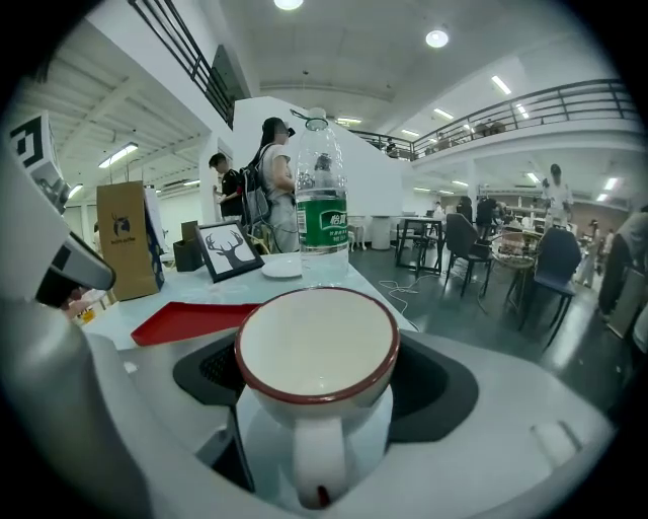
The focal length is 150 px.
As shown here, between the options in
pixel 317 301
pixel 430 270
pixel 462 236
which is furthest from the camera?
pixel 430 270

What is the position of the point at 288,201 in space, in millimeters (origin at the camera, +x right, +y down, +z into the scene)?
(-241, -386, 1028)

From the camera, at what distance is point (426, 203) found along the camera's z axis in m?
3.927

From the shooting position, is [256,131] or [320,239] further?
[256,131]

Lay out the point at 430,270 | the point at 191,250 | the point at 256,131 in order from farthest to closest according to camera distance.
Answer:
1. the point at 256,131
2. the point at 430,270
3. the point at 191,250

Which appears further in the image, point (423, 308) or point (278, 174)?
point (423, 308)

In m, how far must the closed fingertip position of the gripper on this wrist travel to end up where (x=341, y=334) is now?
0.051

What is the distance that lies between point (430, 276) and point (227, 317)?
2.174 metres

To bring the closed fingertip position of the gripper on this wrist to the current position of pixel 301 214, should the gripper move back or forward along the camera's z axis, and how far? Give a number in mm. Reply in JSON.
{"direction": "forward", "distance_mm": 126}

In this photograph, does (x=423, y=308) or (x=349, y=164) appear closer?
(x=423, y=308)

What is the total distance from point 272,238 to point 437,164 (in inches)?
185.75

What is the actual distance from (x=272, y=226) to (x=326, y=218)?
0.912 m

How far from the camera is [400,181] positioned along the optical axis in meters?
2.998

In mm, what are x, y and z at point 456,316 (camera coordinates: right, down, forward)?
(1137, 515, 1008)

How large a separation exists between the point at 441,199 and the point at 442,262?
9.954ft

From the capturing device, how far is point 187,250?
39.9 centimetres

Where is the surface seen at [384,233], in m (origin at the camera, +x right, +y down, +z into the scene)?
(1.237, -0.453, 2.926)

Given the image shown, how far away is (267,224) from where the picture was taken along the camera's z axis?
1.048 metres

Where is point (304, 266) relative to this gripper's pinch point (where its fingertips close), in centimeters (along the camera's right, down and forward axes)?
(-2.5, -3.6, 15.8)

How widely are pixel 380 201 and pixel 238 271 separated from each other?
3.189 m

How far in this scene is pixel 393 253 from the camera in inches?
105.63

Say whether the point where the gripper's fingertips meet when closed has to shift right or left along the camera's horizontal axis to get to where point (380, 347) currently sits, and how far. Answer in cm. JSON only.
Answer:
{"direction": "right", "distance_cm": 2.8}

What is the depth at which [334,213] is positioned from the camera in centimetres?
22.4

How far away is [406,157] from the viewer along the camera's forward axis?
4.092 metres

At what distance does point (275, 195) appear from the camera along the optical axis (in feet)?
3.267

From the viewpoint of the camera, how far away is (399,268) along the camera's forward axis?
2.047m

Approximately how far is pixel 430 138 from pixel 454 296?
4.891 meters
